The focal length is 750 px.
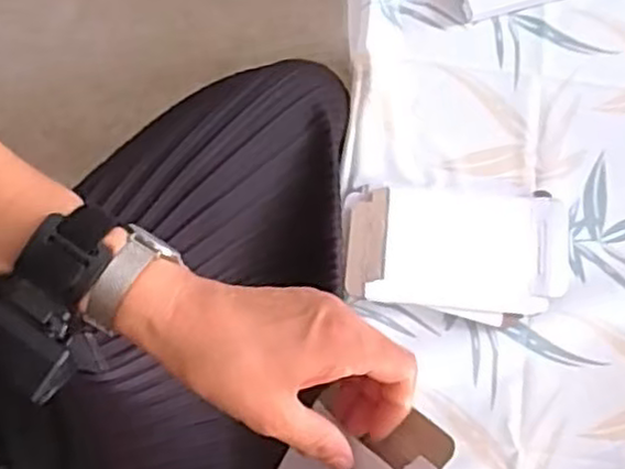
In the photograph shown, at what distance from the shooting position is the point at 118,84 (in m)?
1.245

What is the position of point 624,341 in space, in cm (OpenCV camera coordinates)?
(27.1, 9.3, 65.1)

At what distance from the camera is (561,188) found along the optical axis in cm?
69.0

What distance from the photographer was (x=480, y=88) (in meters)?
0.713

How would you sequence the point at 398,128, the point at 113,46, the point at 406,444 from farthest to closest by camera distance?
the point at 113,46 → the point at 398,128 → the point at 406,444

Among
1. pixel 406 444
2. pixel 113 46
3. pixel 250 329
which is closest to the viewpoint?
pixel 250 329

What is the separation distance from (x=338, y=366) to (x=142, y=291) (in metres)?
0.103

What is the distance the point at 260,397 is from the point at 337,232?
0.959 feet

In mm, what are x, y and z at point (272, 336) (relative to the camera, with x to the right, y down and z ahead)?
(-19, 49, 359)

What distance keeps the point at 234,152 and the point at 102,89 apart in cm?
69.6

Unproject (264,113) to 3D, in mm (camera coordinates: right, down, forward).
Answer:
(-42, -105, 652)

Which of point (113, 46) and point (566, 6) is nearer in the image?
point (566, 6)

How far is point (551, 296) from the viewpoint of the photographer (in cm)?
64.1

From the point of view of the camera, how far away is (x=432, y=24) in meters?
0.732

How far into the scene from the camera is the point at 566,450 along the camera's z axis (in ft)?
2.059

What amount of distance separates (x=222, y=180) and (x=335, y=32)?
0.718m

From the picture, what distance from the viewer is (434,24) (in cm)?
73.2

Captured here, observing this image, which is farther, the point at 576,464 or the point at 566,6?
the point at 566,6

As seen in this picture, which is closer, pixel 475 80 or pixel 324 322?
pixel 324 322

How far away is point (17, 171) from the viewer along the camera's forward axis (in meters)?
0.360

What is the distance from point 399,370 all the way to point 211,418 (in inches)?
11.50

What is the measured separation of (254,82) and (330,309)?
352mm

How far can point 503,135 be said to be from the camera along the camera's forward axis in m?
0.702
